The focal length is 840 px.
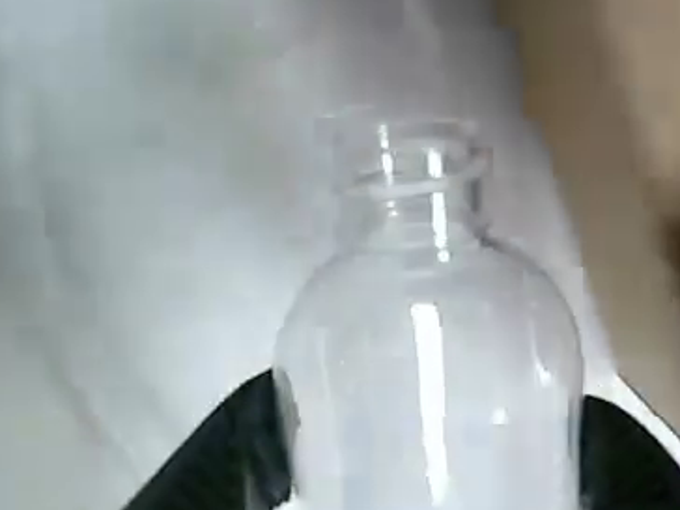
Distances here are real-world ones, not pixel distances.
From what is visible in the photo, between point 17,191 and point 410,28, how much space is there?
72 mm

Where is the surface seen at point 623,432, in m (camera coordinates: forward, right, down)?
(0.119, 0.041, 0.026)

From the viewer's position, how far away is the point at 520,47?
0.501 ft

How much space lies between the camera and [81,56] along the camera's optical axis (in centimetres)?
14.9

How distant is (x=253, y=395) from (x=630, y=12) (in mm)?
98

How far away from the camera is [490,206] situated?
0.158 m

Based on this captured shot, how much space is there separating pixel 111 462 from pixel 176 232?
4.7 cm

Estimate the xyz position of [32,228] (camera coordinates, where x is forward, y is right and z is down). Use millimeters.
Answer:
(155, -53, -4)

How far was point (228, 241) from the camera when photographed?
15.7 cm

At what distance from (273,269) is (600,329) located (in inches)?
2.61

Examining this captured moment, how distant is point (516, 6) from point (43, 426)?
0.115 metres

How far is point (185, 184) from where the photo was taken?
0.506 feet

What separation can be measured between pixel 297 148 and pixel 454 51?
0.106 ft

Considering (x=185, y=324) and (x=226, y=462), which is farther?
(x=185, y=324)

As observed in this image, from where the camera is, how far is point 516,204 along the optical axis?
159mm

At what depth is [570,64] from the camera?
0.150 meters

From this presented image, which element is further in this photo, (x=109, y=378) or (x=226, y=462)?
(x=109, y=378)

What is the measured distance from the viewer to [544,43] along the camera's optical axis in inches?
5.90

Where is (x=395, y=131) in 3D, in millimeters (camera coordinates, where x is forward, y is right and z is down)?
(152, 10, -22)

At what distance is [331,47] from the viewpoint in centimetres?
14.9
